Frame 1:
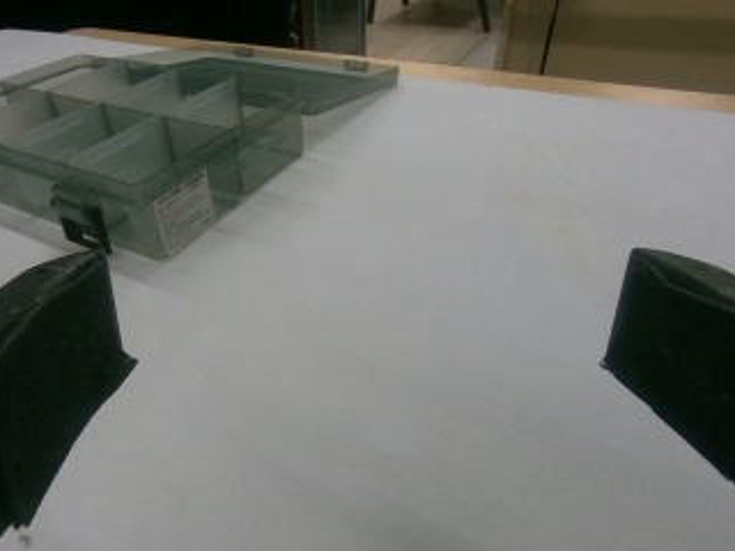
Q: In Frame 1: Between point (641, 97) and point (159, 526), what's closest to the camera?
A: point (159, 526)
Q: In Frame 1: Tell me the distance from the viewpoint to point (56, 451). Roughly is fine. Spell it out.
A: seven centimetres
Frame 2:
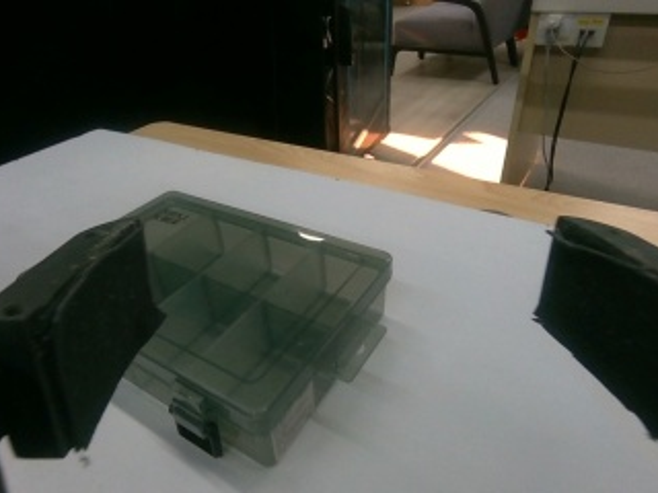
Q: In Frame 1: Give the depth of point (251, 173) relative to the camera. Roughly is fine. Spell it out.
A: twenty-seven centimetres
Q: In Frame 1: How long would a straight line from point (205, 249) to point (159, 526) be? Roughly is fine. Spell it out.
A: thirteen centimetres
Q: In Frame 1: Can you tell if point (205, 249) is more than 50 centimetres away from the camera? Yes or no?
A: no
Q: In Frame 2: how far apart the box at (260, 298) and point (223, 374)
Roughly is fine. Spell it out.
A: six centimetres
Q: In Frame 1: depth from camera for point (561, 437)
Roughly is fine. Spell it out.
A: sixteen centimetres
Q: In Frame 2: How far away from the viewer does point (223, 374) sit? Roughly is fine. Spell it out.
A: twenty centimetres
